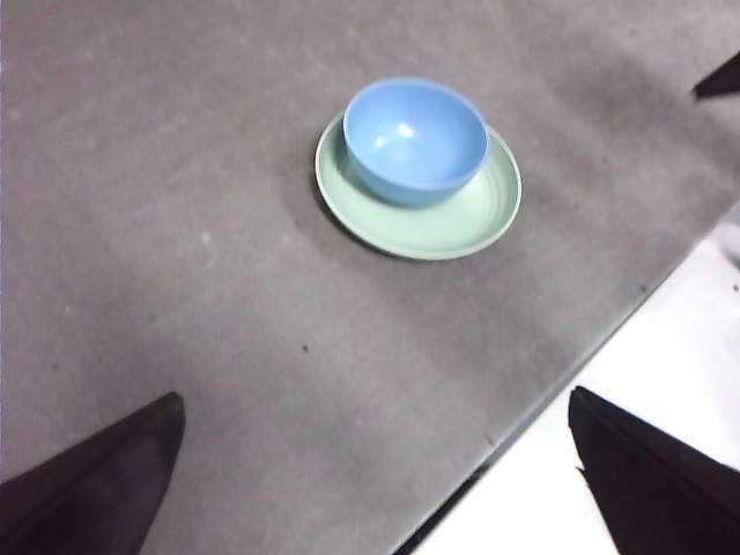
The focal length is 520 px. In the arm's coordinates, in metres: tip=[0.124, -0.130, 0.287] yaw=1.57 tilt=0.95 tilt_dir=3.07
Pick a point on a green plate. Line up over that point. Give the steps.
Green plate: at (456, 228)
Where the gripper would land: (339, 551)
Offset right in the picture ≈ 0.100 m
Offset up in the picture ≈ 0.273 m
Picture right, in the arm's axes = (cos(yaw), sin(yaw)) = (cos(1.57), sin(1.57)) = (0.001, 1.000)
Picture up, in the arm's axes = (-sin(yaw), cos(yaw)) = (-1.000, 0.001)
Move = offset right * picture right + offset up * picture up = 0.100 * (0.001, 1.000) + 0.273 * (-1.000, 0.001) = (-0.273, 0.100) m
Target = tip + move = (0.124, -0.130) + (-0.273, 0.100) = (-0.149, -0.030) m
Distance to move = sqrt((-0.273)^2 + 0.100^2) = 0.291 m
Lined up before moving (within 0.02 m)? 0.291 >= 0.02, so no
